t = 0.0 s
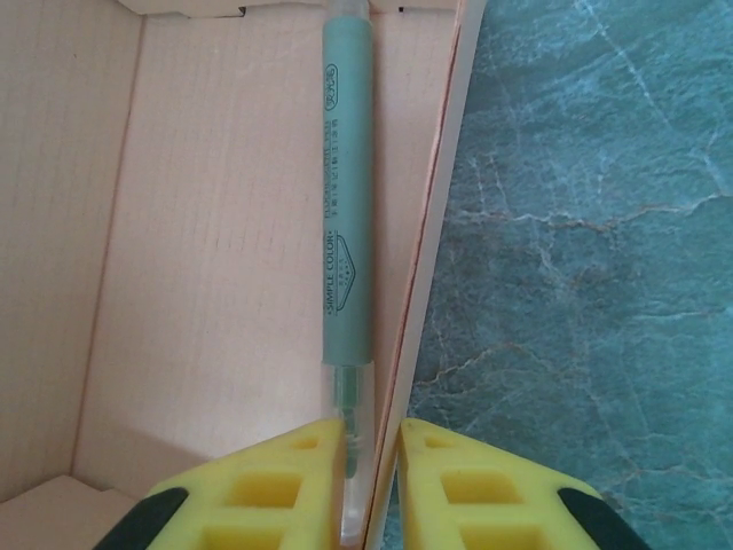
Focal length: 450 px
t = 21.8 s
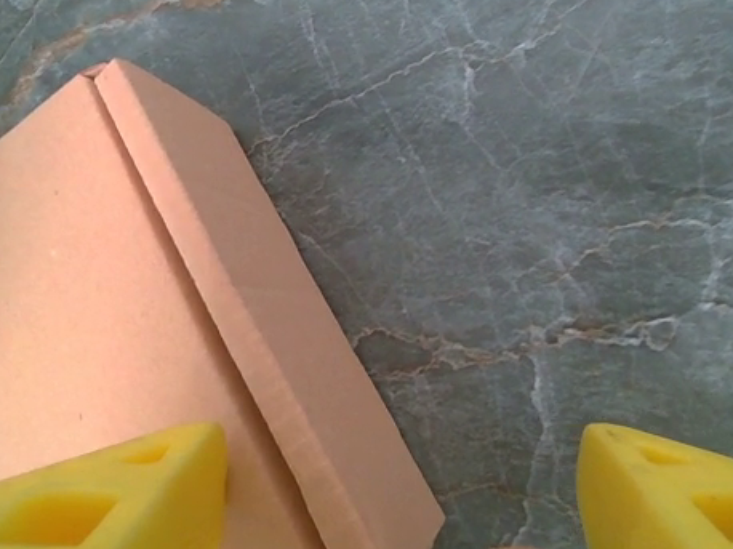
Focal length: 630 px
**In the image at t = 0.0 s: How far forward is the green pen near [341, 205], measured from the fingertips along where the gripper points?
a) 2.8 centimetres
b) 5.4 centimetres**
a

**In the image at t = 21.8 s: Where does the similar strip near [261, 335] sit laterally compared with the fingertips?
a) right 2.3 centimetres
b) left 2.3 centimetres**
b

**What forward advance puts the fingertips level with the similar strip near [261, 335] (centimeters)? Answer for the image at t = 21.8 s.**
1.1 centimetres.

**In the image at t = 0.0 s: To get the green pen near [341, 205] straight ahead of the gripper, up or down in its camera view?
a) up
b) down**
a

